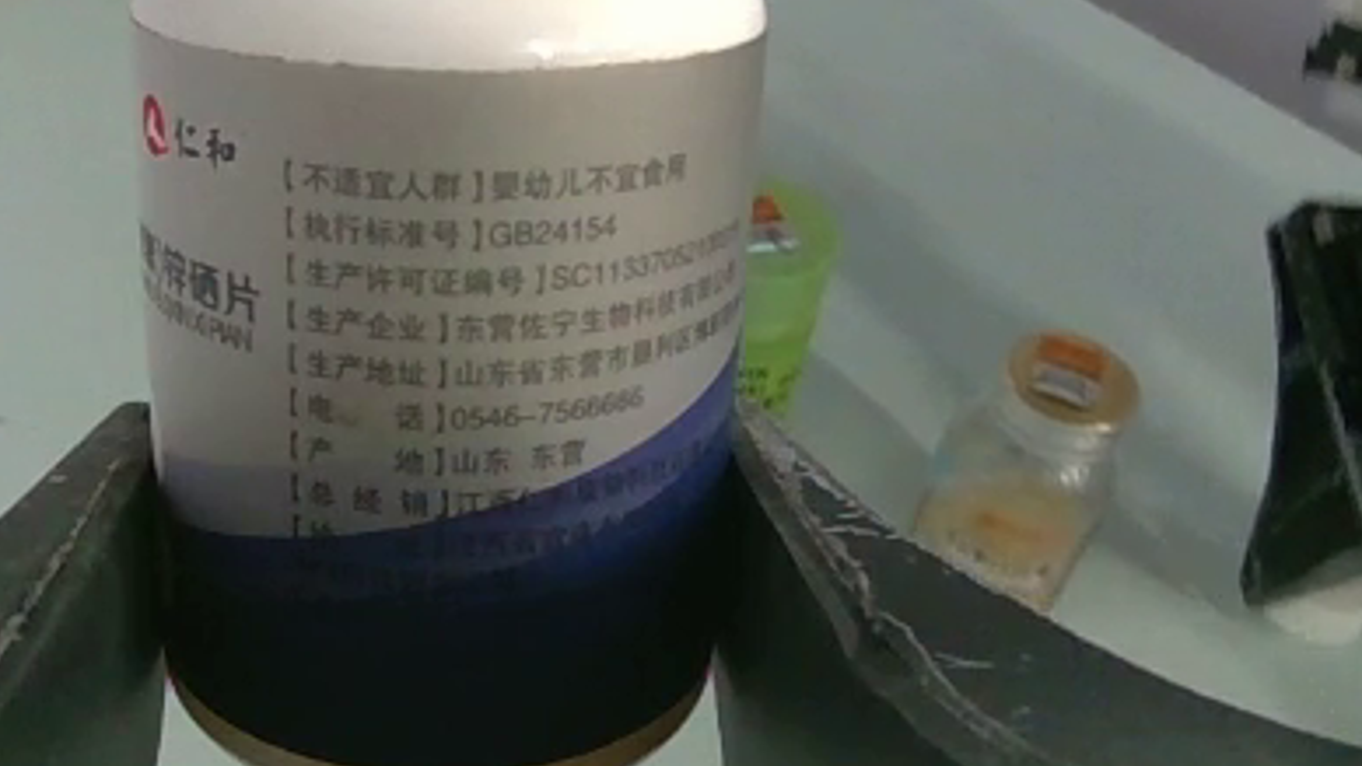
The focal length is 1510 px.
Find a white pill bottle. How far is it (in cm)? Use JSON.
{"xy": [449, 47], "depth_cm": 10.0}
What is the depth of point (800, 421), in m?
0.53
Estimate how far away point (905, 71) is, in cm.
71.1
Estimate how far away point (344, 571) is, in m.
0.11
